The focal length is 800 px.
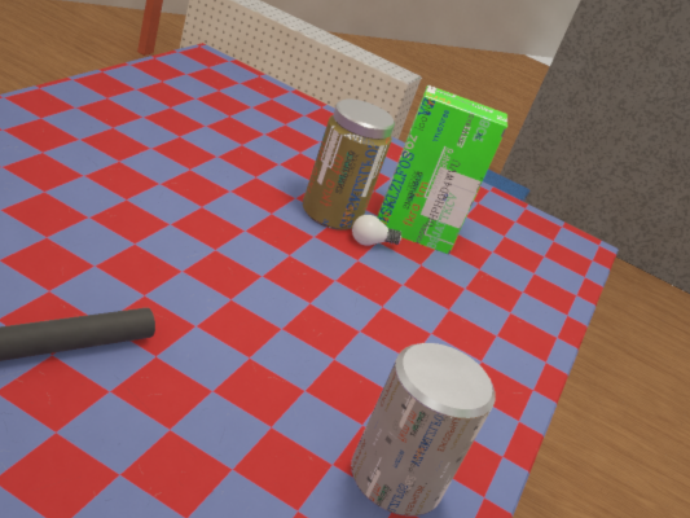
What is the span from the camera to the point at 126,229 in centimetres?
77.3

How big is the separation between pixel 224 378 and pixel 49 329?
139 mm

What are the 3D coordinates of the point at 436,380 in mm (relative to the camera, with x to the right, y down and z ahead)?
(63, 83, 544)

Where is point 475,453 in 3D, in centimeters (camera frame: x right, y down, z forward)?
(10.9, 16.2, 66.0)

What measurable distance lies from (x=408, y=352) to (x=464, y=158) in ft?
1.197

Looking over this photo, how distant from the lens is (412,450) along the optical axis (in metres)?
0.543

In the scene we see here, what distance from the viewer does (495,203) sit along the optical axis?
1088 mm

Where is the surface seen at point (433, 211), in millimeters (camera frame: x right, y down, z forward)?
(100, -54, 905)

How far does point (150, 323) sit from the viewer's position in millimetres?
639

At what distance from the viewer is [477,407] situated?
53.2cm

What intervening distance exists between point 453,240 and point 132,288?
0.382m

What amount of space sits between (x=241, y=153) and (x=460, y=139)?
279mm

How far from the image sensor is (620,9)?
2.562 meters

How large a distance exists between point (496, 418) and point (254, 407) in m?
0.222

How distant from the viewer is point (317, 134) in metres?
1.099

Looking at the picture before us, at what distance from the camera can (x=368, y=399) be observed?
67.6 cm

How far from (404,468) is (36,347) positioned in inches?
11.11

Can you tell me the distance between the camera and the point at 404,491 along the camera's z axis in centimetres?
56.3
